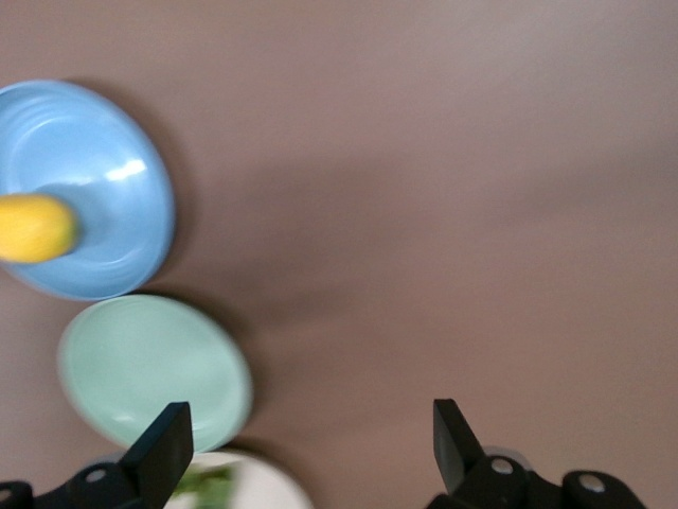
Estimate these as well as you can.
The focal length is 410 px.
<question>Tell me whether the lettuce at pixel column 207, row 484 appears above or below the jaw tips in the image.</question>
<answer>below</answer>
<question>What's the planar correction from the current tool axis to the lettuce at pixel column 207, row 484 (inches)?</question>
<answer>5.4 inches to the left and 8.9 inches down</answer>
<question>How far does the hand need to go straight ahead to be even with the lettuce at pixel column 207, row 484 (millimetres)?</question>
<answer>268 millimetres</answer>
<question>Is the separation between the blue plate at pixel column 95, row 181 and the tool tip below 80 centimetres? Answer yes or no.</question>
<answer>yes</answer>
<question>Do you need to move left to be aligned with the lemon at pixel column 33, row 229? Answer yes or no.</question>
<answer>yes</answer>
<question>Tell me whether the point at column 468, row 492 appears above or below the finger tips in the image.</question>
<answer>below</answer>
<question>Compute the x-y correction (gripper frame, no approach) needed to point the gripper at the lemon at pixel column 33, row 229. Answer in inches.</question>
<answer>9.7 inches to the left and 2.4 inches up</answer>
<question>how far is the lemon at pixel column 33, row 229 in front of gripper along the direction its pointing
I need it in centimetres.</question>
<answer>18.9 centimetres</answer>
